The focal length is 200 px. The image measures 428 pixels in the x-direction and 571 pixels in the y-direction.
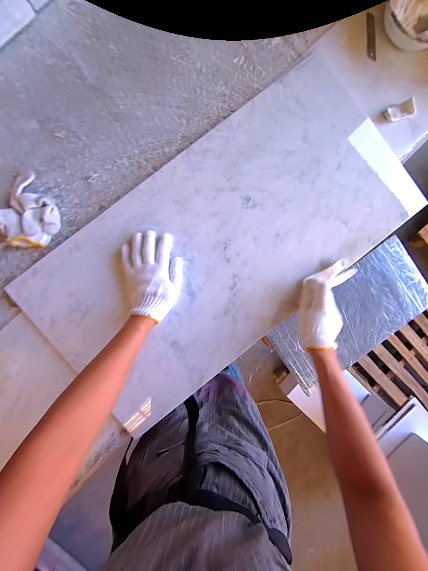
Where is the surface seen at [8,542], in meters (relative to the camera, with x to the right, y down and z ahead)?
(-0.155, 0.194, 0.159)

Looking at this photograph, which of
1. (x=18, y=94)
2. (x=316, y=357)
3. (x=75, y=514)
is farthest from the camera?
(x=75, y=514)

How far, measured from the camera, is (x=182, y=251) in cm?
41.1

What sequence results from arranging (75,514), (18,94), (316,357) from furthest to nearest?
(75,514), (18,94), (316,357)

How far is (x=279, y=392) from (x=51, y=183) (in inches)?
56.81

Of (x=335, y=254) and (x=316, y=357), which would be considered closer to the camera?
(x=316, y=357)

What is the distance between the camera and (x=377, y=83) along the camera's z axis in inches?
16.62

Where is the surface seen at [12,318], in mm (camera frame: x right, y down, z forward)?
(-416, 67, 427)

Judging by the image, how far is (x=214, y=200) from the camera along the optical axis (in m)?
0.409

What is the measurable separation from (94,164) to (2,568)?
536 millimetres

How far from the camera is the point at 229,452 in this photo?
0.403 meters

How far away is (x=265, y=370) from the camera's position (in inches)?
50.80

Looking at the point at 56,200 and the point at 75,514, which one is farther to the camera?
the point at 75,514

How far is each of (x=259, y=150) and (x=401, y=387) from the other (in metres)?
1.492

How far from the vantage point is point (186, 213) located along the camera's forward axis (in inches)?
16.25

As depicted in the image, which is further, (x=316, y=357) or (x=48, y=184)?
(x=48, y=184)

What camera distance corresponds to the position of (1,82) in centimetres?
40.3

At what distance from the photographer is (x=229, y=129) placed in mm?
404

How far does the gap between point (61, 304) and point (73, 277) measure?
5.9cm

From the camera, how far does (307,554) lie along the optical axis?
3.595 ft

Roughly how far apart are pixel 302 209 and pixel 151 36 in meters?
0.483

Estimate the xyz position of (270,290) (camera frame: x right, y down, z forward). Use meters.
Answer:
(0.120, 0.011, 0.424)

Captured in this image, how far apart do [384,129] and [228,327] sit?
54.2 cm
